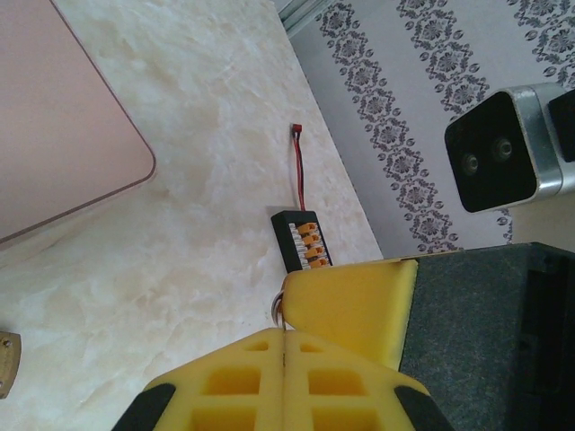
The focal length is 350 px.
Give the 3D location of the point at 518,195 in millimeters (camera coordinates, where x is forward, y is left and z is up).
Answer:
(129, -87, 8)

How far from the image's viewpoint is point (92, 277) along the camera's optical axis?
0.734 ft

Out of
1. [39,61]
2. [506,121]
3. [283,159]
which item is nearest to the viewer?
[506,121]

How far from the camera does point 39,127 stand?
145mm

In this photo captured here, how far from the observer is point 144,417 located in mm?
55

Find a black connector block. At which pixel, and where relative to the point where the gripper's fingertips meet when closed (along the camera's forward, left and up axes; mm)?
(305, 241), offset (302, -26, 9)

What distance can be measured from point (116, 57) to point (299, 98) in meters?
0.324

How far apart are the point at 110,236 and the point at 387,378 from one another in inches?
8.86

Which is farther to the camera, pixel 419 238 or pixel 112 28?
pixel 419 238

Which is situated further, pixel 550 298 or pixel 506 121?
pixel 506 121

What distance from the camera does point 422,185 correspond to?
613 millimetres

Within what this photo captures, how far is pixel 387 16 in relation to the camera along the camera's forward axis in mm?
610

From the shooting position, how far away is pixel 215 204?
33.4 cm

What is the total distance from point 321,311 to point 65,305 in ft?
0.575

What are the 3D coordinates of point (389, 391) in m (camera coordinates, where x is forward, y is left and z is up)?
(0.062, -0.019, -0.031)

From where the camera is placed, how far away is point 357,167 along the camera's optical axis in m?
0.673

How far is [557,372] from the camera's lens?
0.309ft

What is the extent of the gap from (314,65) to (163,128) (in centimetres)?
46.9
